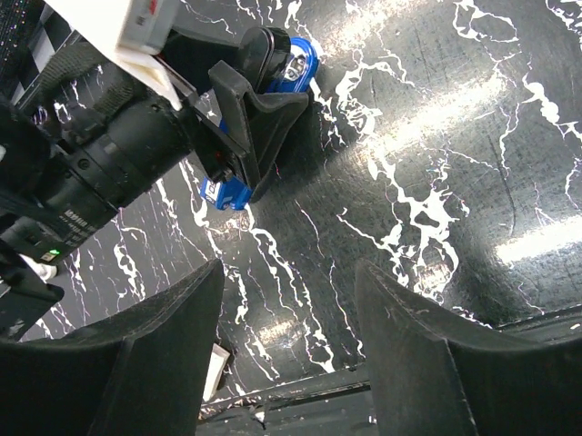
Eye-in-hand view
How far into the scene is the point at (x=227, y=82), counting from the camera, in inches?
7.0 in
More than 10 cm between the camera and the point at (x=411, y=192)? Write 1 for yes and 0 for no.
1
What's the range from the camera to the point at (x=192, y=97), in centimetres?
18.3 cm
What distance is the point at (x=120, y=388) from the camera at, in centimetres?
6.1 cm
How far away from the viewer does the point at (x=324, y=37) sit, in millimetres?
277 mm
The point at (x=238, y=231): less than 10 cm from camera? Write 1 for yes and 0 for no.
0
